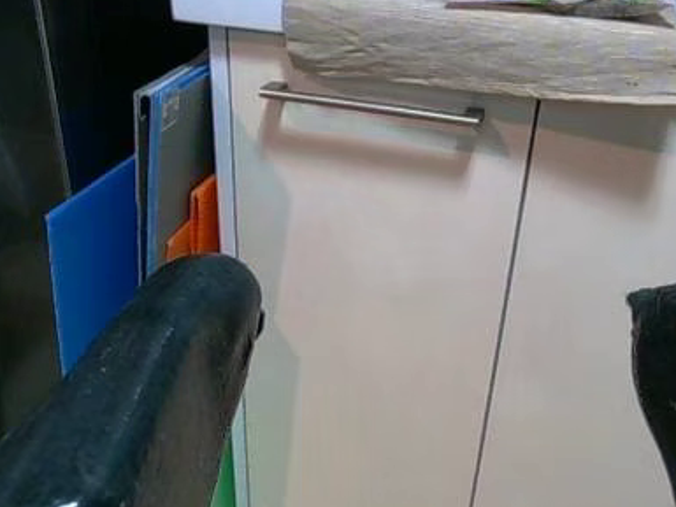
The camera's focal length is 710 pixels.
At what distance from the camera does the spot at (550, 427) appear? It's 27.8 inches away.
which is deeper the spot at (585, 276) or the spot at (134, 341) My answer is the spot at (585, 276).
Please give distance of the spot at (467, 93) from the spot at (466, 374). They're about 11.4 inches apart.
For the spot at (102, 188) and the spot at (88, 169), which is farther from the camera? That would be the spot at (88, 169).
